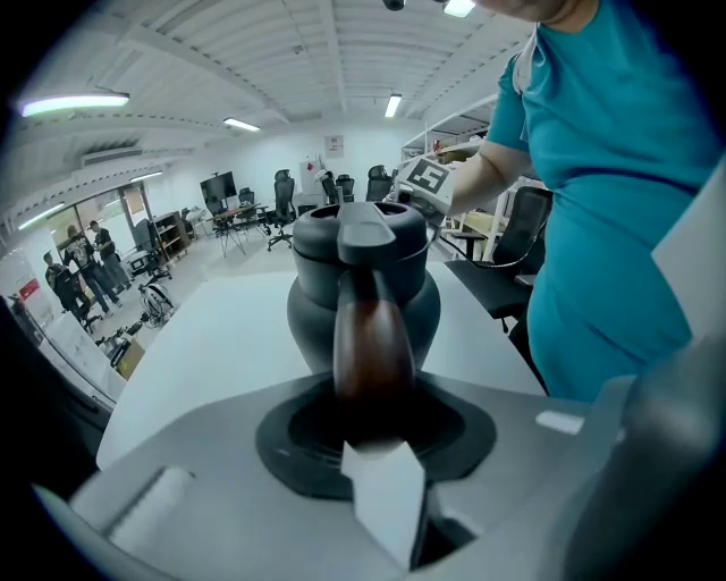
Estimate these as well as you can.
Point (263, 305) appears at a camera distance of 38.9cm.
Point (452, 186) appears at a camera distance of 21.0cm.
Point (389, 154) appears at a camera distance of 381.3cm.
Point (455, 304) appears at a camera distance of 39.6cm.
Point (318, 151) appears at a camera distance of 354.5cm.
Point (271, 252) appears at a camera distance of 260.4cm.
